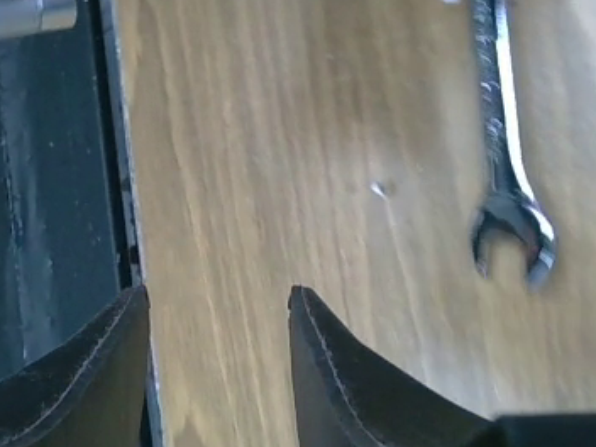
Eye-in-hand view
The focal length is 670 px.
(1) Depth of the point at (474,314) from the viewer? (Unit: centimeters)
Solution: 23.0 centimeters
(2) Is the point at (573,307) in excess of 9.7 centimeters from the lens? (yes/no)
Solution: Yes
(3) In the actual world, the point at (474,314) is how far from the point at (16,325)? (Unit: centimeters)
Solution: 22.0 centimeters
